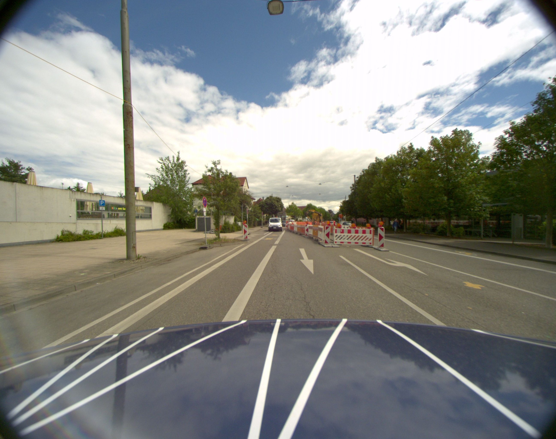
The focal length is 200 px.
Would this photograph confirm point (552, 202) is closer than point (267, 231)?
Yes

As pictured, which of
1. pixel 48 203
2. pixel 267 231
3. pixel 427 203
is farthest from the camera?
pixel 267 231

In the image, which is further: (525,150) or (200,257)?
(525,150)

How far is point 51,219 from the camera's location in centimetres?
1255

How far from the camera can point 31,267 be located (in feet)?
20.5

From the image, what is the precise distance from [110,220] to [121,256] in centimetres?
1139

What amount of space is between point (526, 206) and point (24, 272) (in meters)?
20.7

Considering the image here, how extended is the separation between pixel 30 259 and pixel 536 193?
22.2 m

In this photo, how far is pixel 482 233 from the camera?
1732 centimetres

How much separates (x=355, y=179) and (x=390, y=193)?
1587 cm

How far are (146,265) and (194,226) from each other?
2136 cm

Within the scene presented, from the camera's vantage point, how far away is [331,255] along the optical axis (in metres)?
9.32

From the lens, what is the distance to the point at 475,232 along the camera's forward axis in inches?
788

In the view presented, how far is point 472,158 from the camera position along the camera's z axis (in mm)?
16253

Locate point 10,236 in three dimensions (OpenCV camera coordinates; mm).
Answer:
(-13029, 718, 9464)

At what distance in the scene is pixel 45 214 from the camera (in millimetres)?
12215

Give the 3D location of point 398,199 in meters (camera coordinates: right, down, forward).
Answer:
(13.00, -2.44, 21.22)

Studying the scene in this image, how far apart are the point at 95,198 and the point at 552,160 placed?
2922 cm

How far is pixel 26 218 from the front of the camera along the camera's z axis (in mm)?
11310

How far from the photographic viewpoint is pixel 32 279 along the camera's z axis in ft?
17.0

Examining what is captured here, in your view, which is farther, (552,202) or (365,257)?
(552,202)

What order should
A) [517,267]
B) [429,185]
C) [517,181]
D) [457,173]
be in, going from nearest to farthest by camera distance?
[517,267] < [517,181] < [457,173] < [429,185]

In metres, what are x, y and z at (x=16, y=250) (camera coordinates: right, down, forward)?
(-12.39, 1.35, 9.22)
